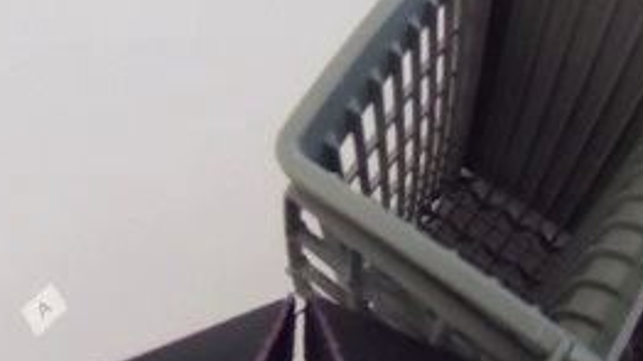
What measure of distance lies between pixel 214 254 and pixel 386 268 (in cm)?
13.6

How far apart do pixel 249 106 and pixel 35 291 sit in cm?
11.8

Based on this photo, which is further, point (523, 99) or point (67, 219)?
point (67, 219)

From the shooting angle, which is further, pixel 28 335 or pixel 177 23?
pixel 177 23

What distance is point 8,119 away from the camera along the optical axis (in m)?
0.247

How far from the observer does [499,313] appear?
0.065m

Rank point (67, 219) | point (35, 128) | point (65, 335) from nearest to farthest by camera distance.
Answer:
1. point (65, 335)
2. point (67, 219)
3. point (35, 128)

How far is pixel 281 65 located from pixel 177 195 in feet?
0.241

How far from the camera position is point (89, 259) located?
8.14 inches

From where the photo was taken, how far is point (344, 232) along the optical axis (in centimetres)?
8.1

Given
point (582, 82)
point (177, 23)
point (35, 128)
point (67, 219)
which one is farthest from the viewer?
point (177, 23)

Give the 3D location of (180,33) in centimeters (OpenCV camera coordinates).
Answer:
(-6.8, -7.2, 25.8)

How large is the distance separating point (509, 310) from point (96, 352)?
170 mm

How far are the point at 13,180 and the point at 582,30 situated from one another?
0.769 ft

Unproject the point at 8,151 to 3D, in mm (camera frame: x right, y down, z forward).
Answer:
(-150, -14, 237)

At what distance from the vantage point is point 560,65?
133 mm

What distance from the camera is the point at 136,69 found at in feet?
0.821

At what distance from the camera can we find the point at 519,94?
0.150 m

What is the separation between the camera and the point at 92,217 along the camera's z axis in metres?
0.215

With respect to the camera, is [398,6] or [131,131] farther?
[131,131]

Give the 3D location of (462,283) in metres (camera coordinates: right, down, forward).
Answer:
(0.018, 0.013, 0.069)

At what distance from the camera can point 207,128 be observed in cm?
22.9

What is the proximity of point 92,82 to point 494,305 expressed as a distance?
9.27 inches
